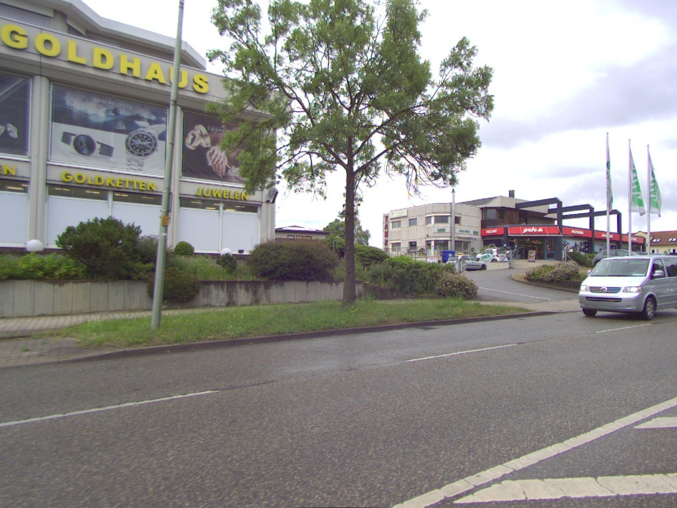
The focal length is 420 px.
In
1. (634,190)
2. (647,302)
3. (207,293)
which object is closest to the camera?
(647,302)

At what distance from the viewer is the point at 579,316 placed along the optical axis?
1250 cm

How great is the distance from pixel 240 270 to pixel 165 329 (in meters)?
8.58

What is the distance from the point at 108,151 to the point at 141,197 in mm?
3758

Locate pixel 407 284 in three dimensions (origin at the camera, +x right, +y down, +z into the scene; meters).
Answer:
(3.20, 1.38, 19.33)

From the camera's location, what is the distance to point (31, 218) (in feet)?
56.9

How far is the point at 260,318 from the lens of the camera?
9.87 meters

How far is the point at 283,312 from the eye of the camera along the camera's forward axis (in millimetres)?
10349

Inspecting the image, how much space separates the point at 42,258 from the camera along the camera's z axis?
44.1 feet

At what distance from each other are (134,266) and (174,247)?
2776 mm

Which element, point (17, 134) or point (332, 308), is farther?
point (17, 134)

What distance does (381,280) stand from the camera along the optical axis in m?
19.7

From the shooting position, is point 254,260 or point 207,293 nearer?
point 207,293

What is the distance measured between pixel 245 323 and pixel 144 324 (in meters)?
2.13

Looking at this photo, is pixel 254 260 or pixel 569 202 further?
pixel 569 202

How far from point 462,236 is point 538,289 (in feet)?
97.3

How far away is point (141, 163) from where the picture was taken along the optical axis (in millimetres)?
19854

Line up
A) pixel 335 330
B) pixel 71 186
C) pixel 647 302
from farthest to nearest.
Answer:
pixel 71 186 > pixel 647 302 > pixel 335 330

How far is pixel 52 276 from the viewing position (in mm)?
13352

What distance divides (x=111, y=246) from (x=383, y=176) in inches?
379

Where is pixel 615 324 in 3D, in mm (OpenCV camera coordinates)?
(7231, 1759, 10782)

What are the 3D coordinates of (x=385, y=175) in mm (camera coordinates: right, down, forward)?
(1671, -2675, 14725)

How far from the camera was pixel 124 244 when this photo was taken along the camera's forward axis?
13.9 metres
